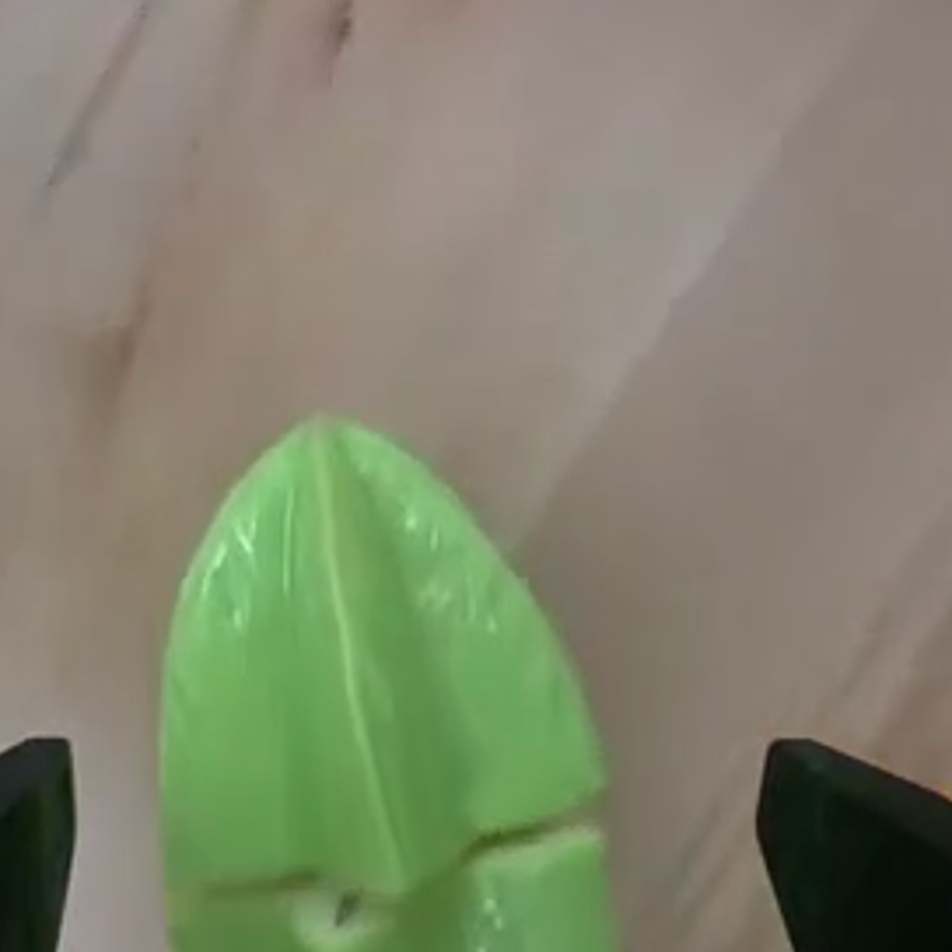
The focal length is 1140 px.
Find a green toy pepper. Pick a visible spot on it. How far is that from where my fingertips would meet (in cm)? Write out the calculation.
Where the fingertips would meet: at (444, 800), depth ≈ 11.0 cm
Green toy pepper: at (383, 764), depth ≈ 11.0 cm
Forward = object depth − fingertip depth = 11.0 − 11.0 = 0.0 cm
Right of the fingertips ≈ -0.6 cm
Down from the fingertips ≈ -0.3 cm
Distance = √(forward² + right² + down²) = √(0.0² + (-0.6)² + (-0.3)²) = 0.7 cm
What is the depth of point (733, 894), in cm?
16.2
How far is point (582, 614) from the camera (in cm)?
14.9
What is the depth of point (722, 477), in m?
0.148
